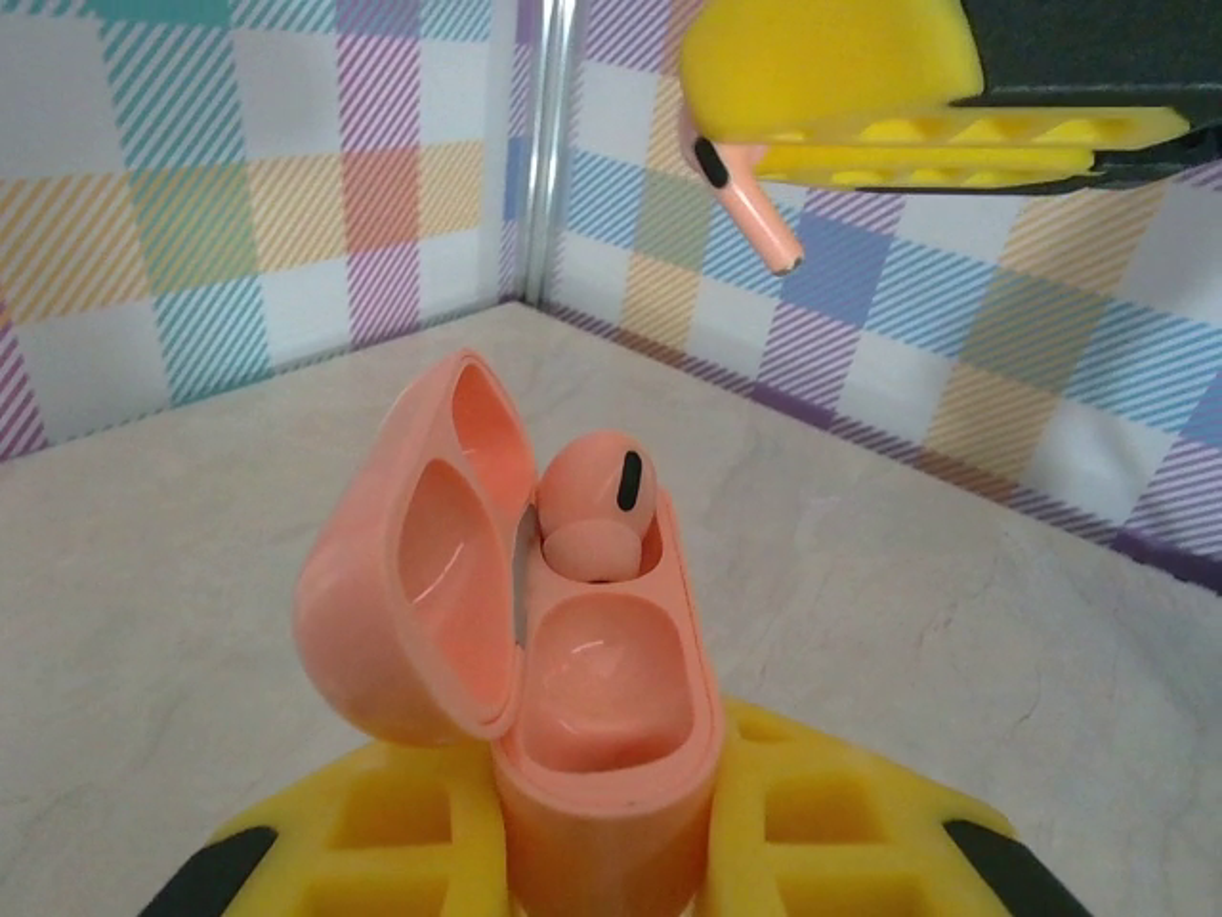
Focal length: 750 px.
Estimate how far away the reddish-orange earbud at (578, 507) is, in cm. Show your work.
True size ≈ 1.5 cm
Edge pixels: (537, 507), (655, 507)
Apparent size = 655 - 537 = 118 px
Distance from the camera = focal length · true size / apparent size = 750 · 1.5 / 118 = 9.5 cm
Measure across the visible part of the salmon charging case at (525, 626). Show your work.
True size ≈ 4.3 cm
Edge pixels: (366, 459), (708, 819)
Apparent size = √((708 - 366)² + (819 - 459)²) = 497 px
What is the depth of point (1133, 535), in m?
0.634
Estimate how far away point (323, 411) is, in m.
0.591
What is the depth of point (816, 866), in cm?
5.4
